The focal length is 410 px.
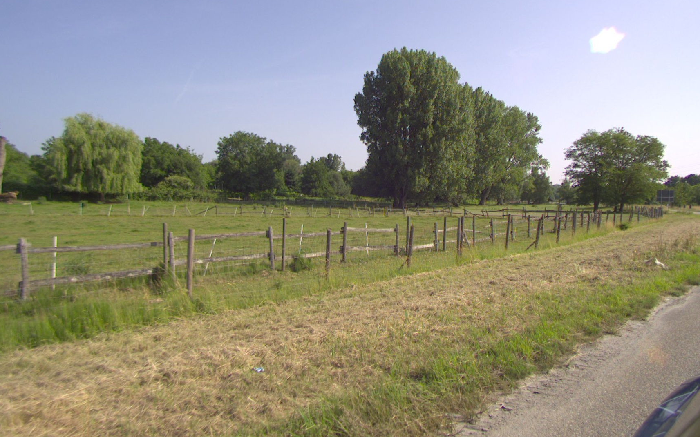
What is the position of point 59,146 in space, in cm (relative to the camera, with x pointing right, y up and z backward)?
(-4016, 957, -5516)

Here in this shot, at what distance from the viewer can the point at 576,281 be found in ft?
25.8

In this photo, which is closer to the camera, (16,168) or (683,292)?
(683,292)

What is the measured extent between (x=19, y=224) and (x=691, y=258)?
135 feet

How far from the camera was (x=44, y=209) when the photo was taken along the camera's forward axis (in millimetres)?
47383

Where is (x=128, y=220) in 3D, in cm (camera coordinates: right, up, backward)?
(-2136, -17, -3889)

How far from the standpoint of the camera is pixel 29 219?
119ft

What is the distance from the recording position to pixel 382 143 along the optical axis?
79.6 m

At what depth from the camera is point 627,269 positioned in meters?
9.01

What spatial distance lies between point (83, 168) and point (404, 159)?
52464mm

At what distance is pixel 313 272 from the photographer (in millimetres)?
12084

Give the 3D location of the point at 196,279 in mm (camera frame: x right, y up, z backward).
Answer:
(-3903, -1505, -10316)

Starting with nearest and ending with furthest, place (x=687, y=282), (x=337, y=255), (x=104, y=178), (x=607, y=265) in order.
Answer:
(x=687, y=282)
(x=607, y=265)
(x=337, y=255)
(x=104, y=178)

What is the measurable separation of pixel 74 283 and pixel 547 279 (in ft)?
32.8

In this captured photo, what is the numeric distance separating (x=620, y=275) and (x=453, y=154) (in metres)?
71.5

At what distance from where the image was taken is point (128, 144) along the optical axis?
6091 centimetres

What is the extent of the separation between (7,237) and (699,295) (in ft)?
105

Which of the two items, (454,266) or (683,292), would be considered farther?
(454,266)

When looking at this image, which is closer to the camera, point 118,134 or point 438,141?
point 118,134

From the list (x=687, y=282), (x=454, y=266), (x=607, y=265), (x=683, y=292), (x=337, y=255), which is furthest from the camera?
(x=337, y=255)

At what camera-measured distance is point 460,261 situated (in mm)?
12365

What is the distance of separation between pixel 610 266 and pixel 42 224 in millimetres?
39142

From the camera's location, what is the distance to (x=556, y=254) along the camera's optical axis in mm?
13468
